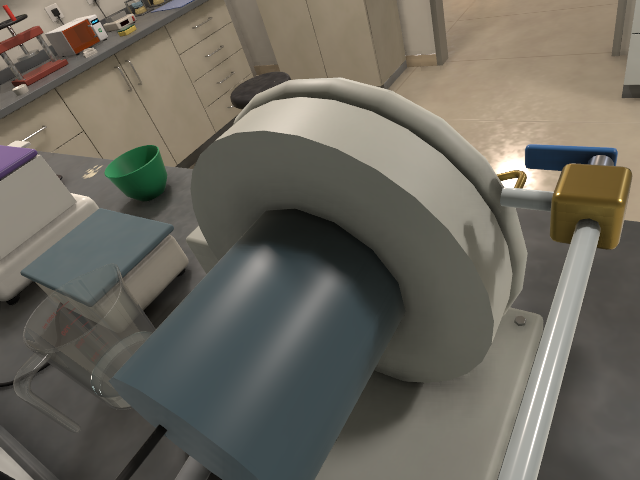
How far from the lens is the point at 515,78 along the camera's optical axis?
9.074ft

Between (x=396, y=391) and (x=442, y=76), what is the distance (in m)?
3.002

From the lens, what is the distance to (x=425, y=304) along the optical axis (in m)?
0.354

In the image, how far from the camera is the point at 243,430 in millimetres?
256

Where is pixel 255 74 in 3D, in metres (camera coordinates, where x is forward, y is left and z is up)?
(4.186, 0.598, 1.534)

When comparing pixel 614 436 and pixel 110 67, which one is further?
pixel 110 67

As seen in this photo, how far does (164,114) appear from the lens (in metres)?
2.840

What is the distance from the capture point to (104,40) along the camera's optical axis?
8.812 feet

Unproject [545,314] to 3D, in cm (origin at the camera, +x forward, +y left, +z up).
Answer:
(50.9, -25.4, -8.4)

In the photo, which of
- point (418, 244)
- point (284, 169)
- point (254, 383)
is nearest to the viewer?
point (254, 383)

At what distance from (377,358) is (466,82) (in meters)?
2.934

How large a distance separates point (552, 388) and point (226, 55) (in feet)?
11.017

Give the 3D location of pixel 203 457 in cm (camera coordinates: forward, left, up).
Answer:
(33.2, 8.6, -16.0)

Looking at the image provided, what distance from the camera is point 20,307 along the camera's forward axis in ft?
2.689

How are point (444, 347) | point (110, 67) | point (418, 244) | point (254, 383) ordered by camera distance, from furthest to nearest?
point (110, 67) > point (444, 347) > point (418, 244) > point (254, 383)

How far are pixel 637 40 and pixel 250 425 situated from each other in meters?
2.549

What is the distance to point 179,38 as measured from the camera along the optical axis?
2.838 metres

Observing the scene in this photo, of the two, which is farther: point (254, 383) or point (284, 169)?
point (284, 169)

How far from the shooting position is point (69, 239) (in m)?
0.761

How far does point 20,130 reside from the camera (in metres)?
2.206

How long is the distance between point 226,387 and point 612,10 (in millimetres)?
3870

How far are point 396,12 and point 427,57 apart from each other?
0.377 meters

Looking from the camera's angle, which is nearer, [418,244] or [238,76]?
[418,244]
